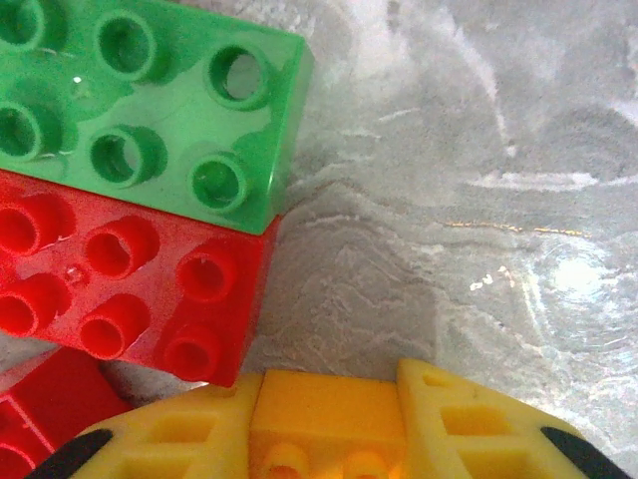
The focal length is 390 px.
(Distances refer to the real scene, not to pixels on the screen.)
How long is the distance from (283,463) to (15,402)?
5.2 centimetres

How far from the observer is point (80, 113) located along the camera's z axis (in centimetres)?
6.1

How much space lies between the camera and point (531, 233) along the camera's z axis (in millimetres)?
81

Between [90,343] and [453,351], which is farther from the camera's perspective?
[453,351]

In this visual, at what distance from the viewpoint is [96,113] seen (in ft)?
0.199

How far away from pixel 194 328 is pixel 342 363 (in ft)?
0.127

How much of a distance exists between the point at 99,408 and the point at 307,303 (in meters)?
0.054

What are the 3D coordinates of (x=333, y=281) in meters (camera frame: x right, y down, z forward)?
(0.003, 0.009, 0.087)

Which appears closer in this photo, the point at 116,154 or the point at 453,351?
the point at 116,154

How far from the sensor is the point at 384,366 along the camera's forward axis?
0.304 feet

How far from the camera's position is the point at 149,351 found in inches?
2.91

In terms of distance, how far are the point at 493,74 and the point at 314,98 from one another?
3.4 centimetres

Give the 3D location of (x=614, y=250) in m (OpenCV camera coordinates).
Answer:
(0.062, 0.002, 0.081)

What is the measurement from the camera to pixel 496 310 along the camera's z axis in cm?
8.7

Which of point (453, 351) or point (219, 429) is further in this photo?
point (453, 351)

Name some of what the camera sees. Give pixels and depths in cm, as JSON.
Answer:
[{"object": "yellow-orange brick", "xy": [321, 407], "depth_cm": 8.2}]

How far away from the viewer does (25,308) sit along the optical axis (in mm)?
73

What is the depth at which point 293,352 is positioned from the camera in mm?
93
